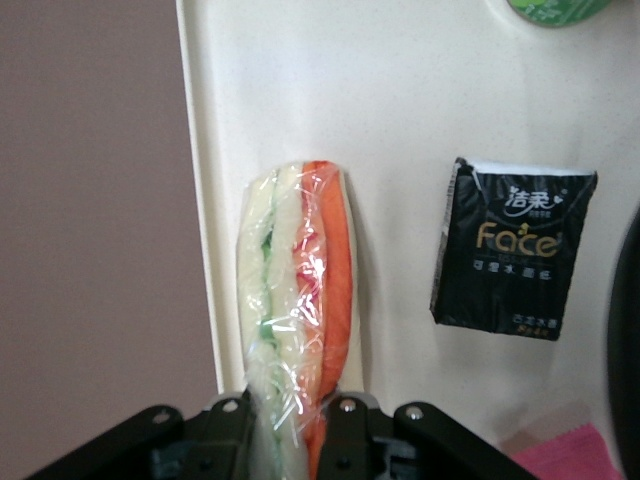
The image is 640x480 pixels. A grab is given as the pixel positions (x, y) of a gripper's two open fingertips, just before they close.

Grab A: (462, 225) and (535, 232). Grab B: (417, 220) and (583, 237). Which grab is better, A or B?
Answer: B

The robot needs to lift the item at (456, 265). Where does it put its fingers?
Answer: [[414, 231], [580, 256]]

